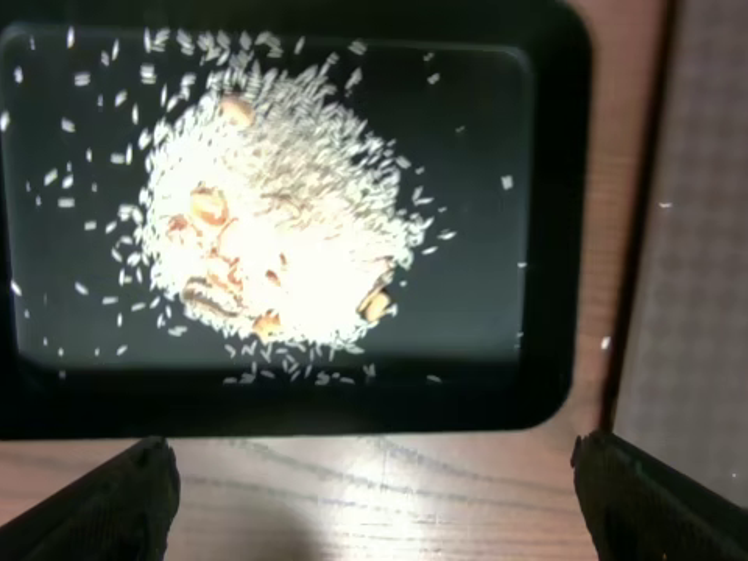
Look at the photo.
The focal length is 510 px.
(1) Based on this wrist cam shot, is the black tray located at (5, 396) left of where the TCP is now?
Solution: yes
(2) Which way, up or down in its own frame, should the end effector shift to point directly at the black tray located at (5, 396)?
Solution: down
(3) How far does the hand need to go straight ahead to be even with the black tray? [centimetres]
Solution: 11.3cm
